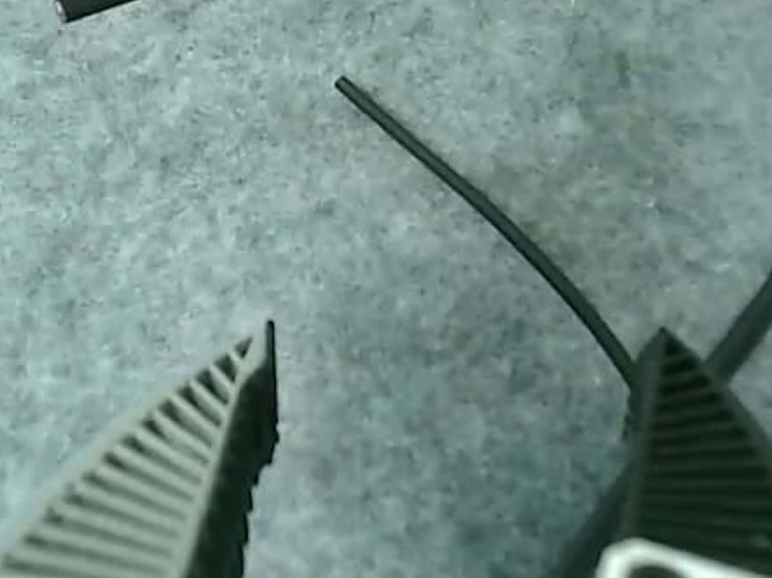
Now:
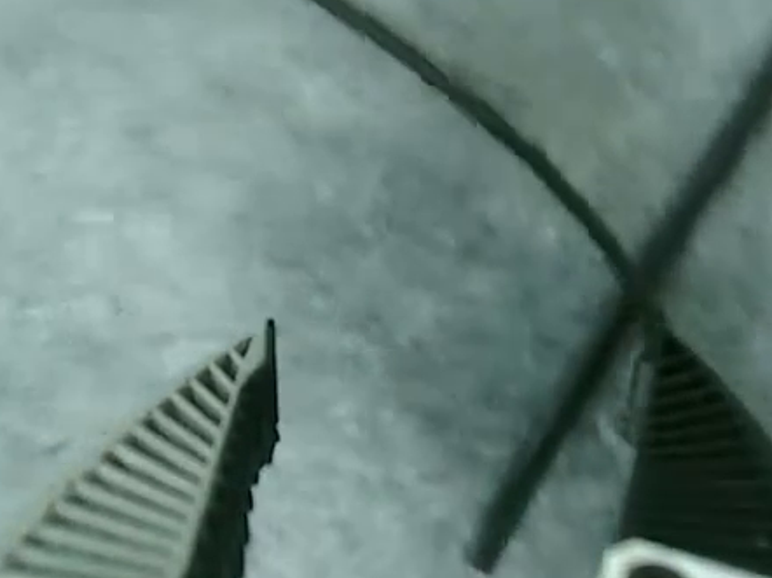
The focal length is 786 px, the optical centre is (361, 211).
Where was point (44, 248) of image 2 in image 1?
[151, 321]
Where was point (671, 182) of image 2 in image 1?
[700, 343]
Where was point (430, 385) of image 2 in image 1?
[468, 494]
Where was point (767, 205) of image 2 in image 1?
out of view
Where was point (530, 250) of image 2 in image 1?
[571, 385]
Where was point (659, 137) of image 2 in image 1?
[691, 303]
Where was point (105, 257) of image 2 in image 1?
[201, 336]
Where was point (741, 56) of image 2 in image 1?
[765, 247]
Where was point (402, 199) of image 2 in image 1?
[463, 324]
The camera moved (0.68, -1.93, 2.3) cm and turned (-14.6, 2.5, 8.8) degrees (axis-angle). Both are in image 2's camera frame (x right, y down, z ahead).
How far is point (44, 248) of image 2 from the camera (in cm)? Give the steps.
Same point in image 1: (151, 321)
Lens distortion: small
Corrected for the turn = (151, 321) rotated by (14.6, -2.5, -8.8) degrees = (120, 154)
Shift in y = 154 - 248 = -94 px
Pixels from centre = 154 - 211 = -57 px
Depth = (focal length · move down - pixels from centre · move ahead) / shift = (786 · (-1.93) - (-57) · 2.3) / (-94) = (-1516.98 - (-131.1)) / (-94) = -1385.88 / (-94) = 14.7 cm
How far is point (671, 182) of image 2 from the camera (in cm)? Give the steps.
Same point in image 1: (700, 343)
Lens distortion: small
Corrected for the turn = (700, 343) rotated by (14.6, -2.5, -8.8) degrees = (660, 92)
Shift in y = 92 - 182 = -90 px
Pixels from centre = 92 - 211 = -119 px
Depth = (focal length · move down - pixels from centre · move ahead) / shift = (786 · (-1.93) - (-119) · 2.3) / (-90) = (-1516.98 - (-273.7)) / (-90) = -1243.28 / (-90) = 13.8 cm
